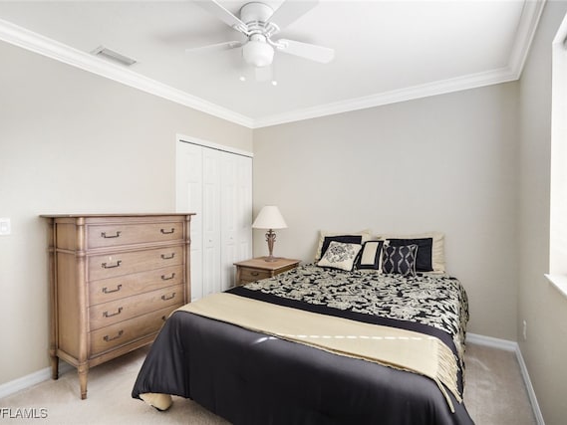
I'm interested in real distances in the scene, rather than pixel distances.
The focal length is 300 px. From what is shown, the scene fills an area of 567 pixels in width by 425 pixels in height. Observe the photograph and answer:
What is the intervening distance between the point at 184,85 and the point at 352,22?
6.12ft

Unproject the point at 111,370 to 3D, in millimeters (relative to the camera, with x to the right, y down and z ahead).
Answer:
(-1392, 1285, 2471)

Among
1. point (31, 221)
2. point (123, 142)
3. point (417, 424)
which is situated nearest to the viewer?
point (417, 424)

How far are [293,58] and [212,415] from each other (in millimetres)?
2720

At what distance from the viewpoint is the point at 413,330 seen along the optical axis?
1484 millimetres

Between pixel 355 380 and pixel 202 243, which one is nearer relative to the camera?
pixel 355 380

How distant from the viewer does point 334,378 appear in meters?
1.25

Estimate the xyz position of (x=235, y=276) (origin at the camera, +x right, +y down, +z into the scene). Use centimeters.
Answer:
(-64, 86, 405)

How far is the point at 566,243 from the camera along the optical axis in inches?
59.6

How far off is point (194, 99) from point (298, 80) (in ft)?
4.19

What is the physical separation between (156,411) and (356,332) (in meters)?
1.43

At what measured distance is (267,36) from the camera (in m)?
2.03

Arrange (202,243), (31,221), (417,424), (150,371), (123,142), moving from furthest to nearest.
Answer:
(202,243) > (123,142) > (31,221) > (150,371) > (417,424)

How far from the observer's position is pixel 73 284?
218 cm

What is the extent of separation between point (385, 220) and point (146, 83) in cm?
287

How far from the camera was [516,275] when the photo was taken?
260 cm

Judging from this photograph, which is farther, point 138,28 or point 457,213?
point 457,213

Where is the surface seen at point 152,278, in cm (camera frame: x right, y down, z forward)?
(-111, 56, 258)

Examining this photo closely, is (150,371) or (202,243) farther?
(202,243)

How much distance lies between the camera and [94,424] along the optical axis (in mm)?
1859

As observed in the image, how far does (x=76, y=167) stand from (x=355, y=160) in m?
2.77

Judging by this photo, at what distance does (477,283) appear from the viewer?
2.78 m

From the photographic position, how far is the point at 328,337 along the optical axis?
146cm
